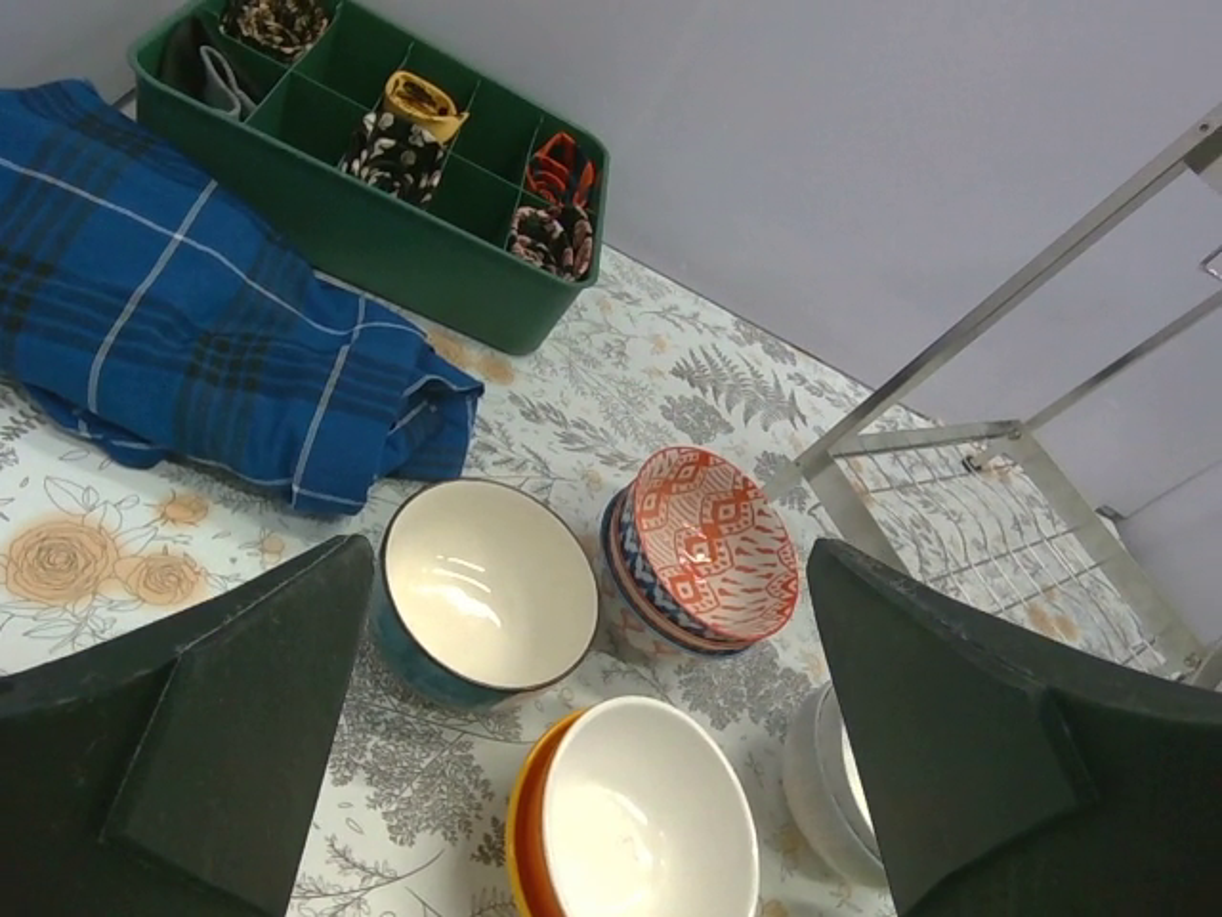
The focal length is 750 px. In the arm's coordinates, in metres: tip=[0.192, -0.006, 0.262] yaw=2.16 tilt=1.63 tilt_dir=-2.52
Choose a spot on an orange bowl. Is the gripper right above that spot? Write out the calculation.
Orange bowl: pixel (524, 831)
Where the gripper would land: (292, 863)
Error right in the image ≈ 0.077 m
Error up in the image ≈ 0.010 m
Image right, in the arm's axes = (cos(yaw), sin(yaw)) = (cos(2.16), sin(2.16)) = (-0.556, 0.831)
Image up, in the arm's axes = (-sin(yaw), cos(yaw)) = (-0.831, -0.556)
Move = error right × image right + error up × image up = 0.077 × (-0.556, 0.831) + 0.010 × (-0.831, -0.556) = (-0.051, 0.058) m
Goal = tip + move = (0.192, -0.006) + (-0.051, 0.058) = (0.141, 0.052) m
Length of the move = √((-0.051)² + 0.058²) = 0.077 m
Lined up (within 0.02 m)? 0.077 ≥ 0.02, so no
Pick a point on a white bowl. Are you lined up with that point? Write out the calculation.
White bowl: pixel (825, 793)
Where the gripper would land: (292, 863)
Error right in the image ≈ 0.240 m
Error up in the image ≈ 0.050 m
Image right, in the arm's axes = (cos(yaw), sin(yaw)) = (cos(2.16), sin(2.16)) = (-0.556, 0.831)
Image up, in the arm's axes = (-sin(yaw), cos(yaw)) = (-0.831, -0.556)
Move = error right × image right + error up × image up = 0.240 × (-0.556, 0.831) + 0.050 × (-0.831, -0.556) = (-0.175, 0.172) m
Goal = tip + move = (0.192, -0.006) + (-0.175, 0.172) = (0.017, 0.166) m
Length of the move = √((-0.175)² + 0.172²) = 0.245 m
Lined up (within 0.02 m)? 0.245 ≥ 0.02, so no
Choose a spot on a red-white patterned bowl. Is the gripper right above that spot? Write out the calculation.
Red-white patterned bowl: pixel (715, 543)
Where the gripper would land: (292, 863)
Error right in the image ≈ 0.192 m
Error up in the image ≈ 0.196 m
Image right, in the arm's axes = (cos(yaw), sin(yaw)) = (cos(2.16), sin(2.16)) = (-0.556, 0.831)
Image up, in the arm's axes = (-sin(yaw), cos(yaw)) = (-0.831, -0.556)
Move = error right × image right + error up × image up = 0.192 × (-0.556, 0.831) + 0.196 × (-0.831, -0.556) = (-0.270, 0.051) m
Goal = tip + move = (0.192, -0.006) + (-0.270, 0.051) = (-0.078, 0.045) m
Length of the move = √((-0.270)² + 0.051²) = 0.275 m
Lined up (within 0.02 m)? 0.275 ≥ 0.02, so no
